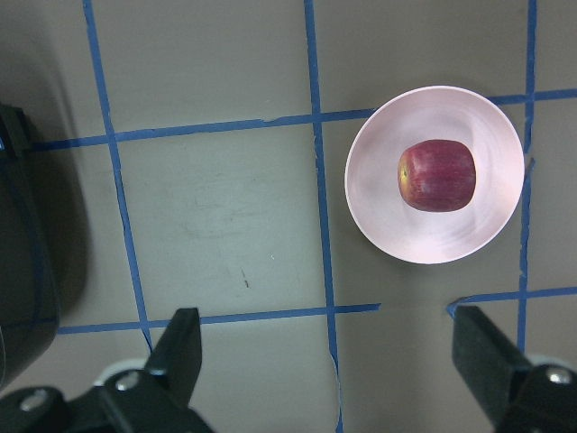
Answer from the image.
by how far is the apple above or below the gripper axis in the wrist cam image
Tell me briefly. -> Go 0.9 inches up.
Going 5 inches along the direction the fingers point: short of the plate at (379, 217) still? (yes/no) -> Yes.
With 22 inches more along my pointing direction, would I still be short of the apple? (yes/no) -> No.
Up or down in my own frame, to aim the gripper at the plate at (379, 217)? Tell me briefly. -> Move the gripper down.
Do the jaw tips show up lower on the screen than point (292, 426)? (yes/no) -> No.
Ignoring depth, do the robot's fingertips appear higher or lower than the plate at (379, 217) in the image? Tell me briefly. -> The robot's fingertips are lower in the image.
